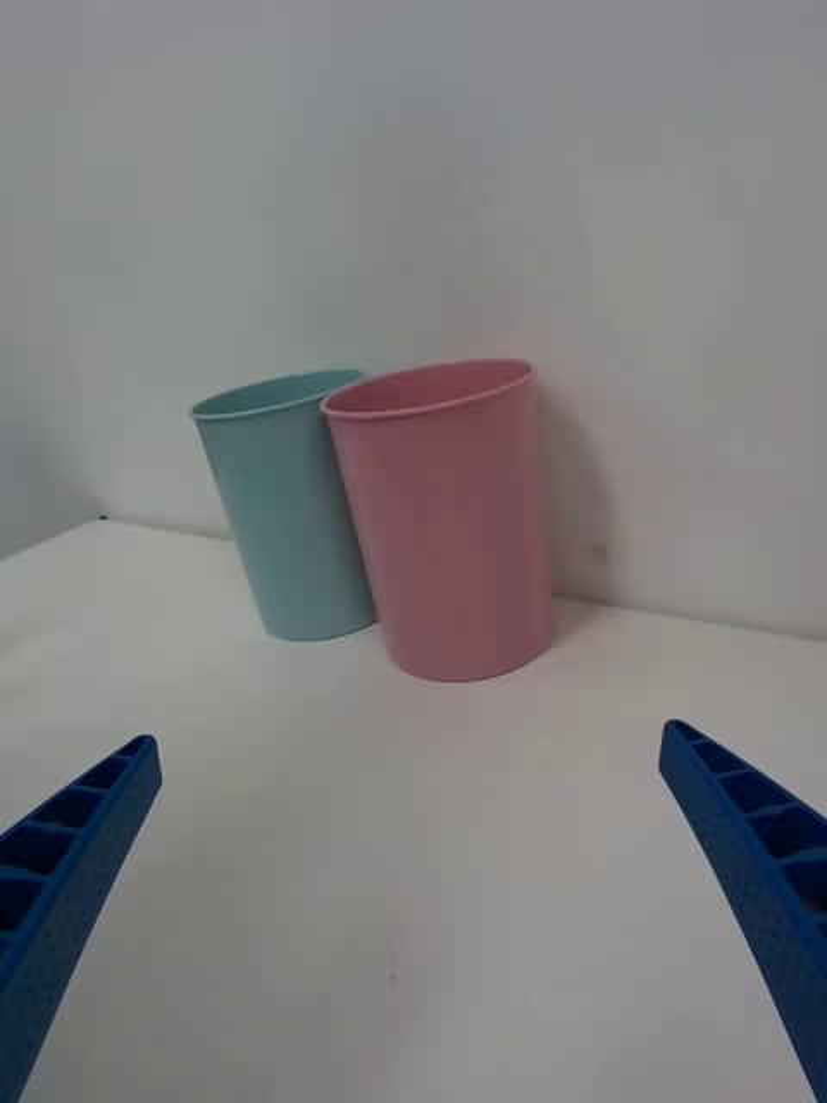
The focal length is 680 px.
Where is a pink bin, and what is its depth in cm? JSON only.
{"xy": [447, 492], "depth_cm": 46.9}
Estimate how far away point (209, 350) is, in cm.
79.4
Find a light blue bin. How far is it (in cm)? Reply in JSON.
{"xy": [274, 466], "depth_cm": 56.1}
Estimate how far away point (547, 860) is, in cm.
37.0
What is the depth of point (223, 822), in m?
0.44
